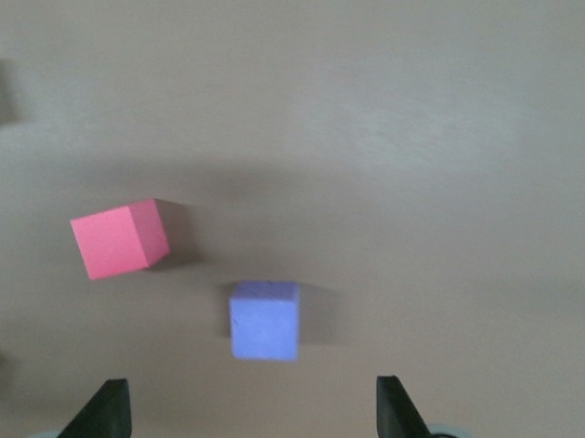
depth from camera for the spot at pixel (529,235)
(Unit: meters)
Its depth is about 0.406 m.

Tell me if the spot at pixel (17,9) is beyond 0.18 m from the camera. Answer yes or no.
Yes.

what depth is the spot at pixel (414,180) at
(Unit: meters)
Around 0.406 m.

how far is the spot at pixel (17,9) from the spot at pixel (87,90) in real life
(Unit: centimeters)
Around 10.1 cm, point to point.

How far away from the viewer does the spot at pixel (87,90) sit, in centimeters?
About 41.5 cm.

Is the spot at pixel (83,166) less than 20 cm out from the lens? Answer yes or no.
No.

